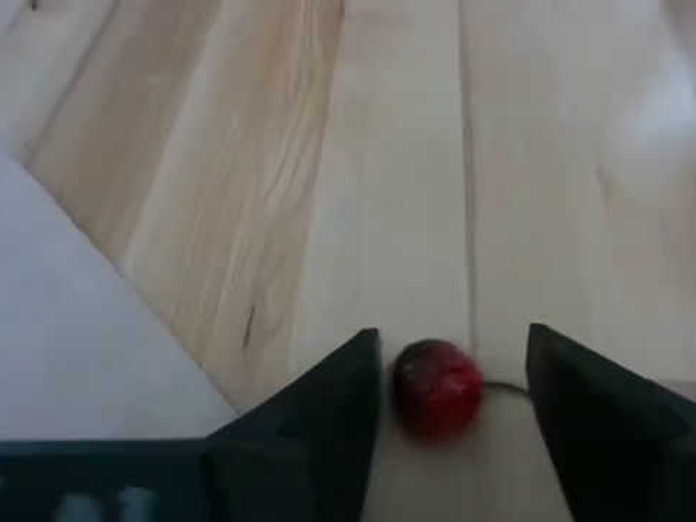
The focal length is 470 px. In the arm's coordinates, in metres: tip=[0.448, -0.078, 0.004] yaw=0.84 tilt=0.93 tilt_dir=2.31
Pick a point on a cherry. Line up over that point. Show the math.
Cherry: pixel (440, 387)
Going straight down, the gripper lands at: (451, 347)
Offset right in the image ≈ -0.005 m
Offset up in the image ≈ -0.014 m
Image right, in the arm's axes = (cos(yaw), sin(yaw)) = (cos(0.84), sin(0.84)) = (0.667, 0.745)
Image up, in the arm's axes = (-sin(yaw), cos(yaw)) = (-0.745, 0.667)
Move = offset right * image right + offset up * image up = -0.005 * (0.667, 0.745) + (-0.014) * (-0.745, 0.667) = (0.007, -0.013) m
Goal = tip + move = (0.448, -0.078) + (0.007, -0.013) = (0.455, -0.091) m
Distance to move = sqrt(0.007^2 + (-0.013)^2) = 0.015 m
Lined up before moving (within 0.02 m)? 0.015 < 0.02, so yes
